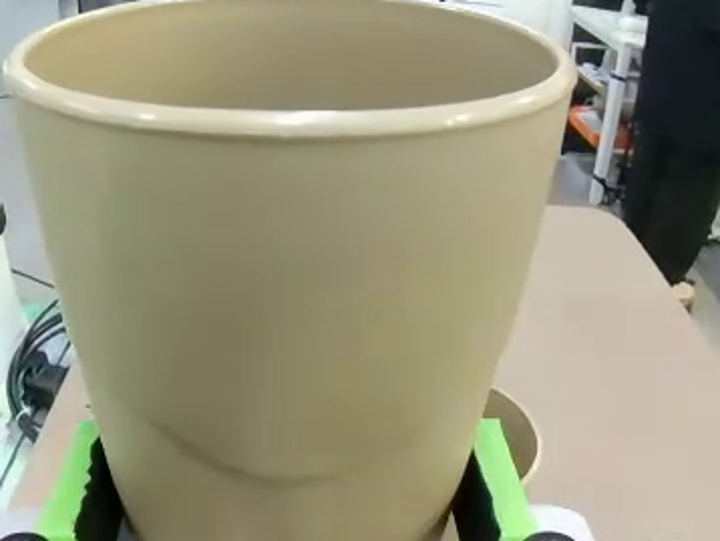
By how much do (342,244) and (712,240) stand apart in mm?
3134

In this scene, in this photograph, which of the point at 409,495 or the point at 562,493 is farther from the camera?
the point at 562,493

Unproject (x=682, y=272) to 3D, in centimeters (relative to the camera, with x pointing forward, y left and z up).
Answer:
(233.8, -111.1, -1.3)

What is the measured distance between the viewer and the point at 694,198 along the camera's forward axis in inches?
84.72

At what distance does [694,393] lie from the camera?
1.980 ft

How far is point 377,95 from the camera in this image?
0.419 feet

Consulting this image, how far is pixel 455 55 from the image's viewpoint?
4.59 inches

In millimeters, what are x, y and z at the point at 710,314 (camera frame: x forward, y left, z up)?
(2335, -1224, -158)

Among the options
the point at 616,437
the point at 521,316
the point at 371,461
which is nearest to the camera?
the point at 371,461

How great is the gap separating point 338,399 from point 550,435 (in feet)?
1.647

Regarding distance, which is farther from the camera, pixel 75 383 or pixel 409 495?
pixel 75 383

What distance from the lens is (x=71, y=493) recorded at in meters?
0.111

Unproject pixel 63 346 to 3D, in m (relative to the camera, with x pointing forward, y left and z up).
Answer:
(0.768, 0.331, -0.088)

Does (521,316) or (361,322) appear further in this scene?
(521,316)

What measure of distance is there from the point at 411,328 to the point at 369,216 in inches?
0.69

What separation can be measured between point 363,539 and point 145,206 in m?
0.063

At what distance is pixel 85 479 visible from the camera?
115 mm

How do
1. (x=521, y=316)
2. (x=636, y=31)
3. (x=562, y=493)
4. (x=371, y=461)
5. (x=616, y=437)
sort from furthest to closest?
(x=636, y=31)
(x=521, y=316)
(x=616, y=437)
(x=562, y=493)
(x=371, y=461)

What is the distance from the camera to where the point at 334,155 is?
2.67 inches

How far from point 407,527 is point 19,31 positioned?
4.272 metres

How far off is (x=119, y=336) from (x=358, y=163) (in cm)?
3.8

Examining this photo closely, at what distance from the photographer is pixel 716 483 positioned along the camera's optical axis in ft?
1.668

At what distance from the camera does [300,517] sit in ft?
0.327
